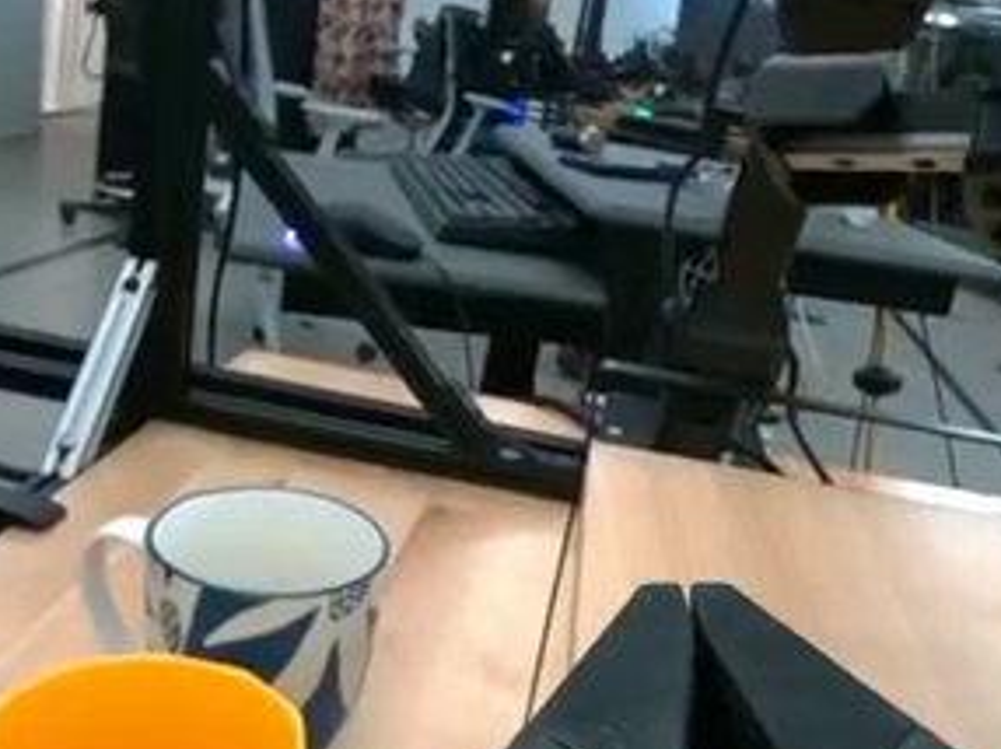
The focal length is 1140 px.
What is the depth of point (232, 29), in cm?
72.0
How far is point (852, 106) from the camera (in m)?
0.279
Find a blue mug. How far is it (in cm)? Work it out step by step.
Pixel: (267, 558)
Edge pixels: (151, 518), (366, 674)
Apparent size = sqrt((366 - 151)^2 + (674 - 518)^2) = 266 px
Real size ≈ 9.7 cm
Distance from the camera = focal length * real size / apparent size = 1140 * 9.7 / 266 = 41.6 cm
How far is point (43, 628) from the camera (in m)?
0.523
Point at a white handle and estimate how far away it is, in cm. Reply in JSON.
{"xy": [127, 530], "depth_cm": 42.1}
